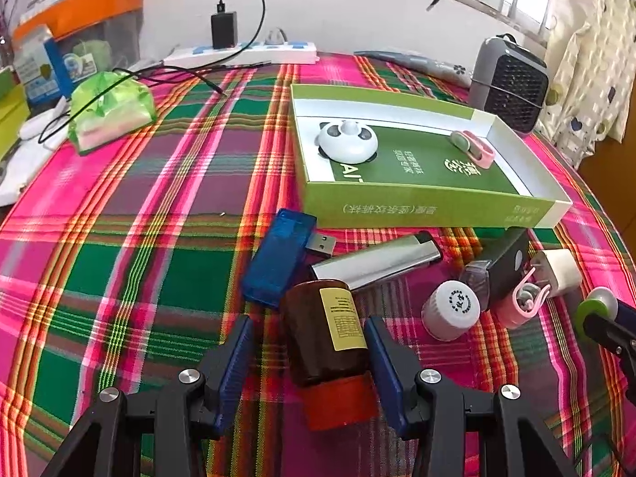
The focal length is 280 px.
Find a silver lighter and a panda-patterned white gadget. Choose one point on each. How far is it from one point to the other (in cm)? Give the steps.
Silver lighter: at (376, 261), depth ≈ 14.2 cm
Panda-patterned white gadget: at (348, 140), depth ≈ 19.4 cm
Difference across the image ≈ 8.7 cm
Depth difference = 19.4 - 14.2 = 5.2 cm
Straight-line distance = √(difference across the image² + depth difference²) = √(8.7² + 5.2²) = 10.1 cm
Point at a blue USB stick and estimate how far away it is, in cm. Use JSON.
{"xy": [277, 259], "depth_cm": 13.2}
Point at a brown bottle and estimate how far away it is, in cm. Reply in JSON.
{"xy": [323, 334], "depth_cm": 9.7}
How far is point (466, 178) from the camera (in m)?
0.21
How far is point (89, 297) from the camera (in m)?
0.12
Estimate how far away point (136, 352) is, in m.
0.11
